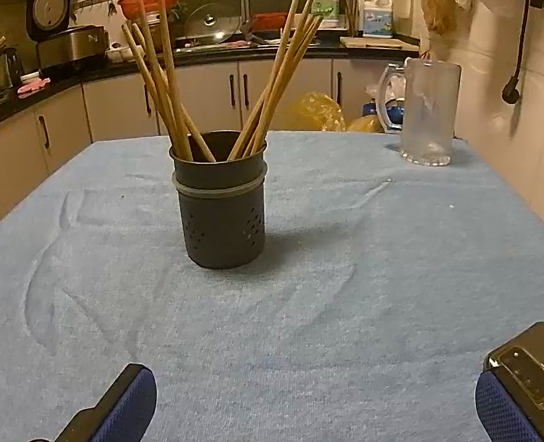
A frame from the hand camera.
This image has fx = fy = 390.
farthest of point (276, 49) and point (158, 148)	point (276, 49)
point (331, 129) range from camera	81.4 cm
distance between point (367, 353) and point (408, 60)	41.4 cm
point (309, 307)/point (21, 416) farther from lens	point (309, 307)
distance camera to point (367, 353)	24.6 cm
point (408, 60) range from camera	48.8 cm
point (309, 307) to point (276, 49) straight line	133.6 cm
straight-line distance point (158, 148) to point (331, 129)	37.2 cm
